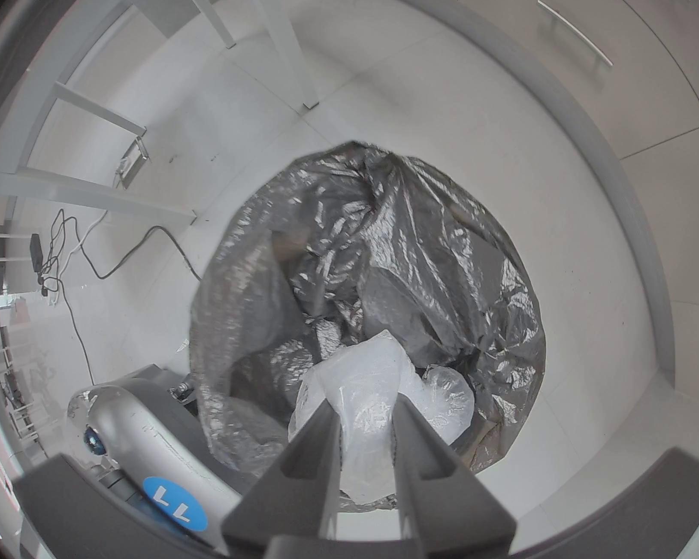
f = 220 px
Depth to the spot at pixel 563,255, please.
32.9 cm

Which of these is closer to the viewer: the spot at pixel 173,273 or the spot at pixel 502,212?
The spot at pixel 502,212

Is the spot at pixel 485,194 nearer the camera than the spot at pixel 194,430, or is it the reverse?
The spot at pixel 194,430

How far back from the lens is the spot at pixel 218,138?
38.1 cm

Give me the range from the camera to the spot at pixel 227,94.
37.6 cm

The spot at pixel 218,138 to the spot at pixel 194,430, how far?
52.1 cm

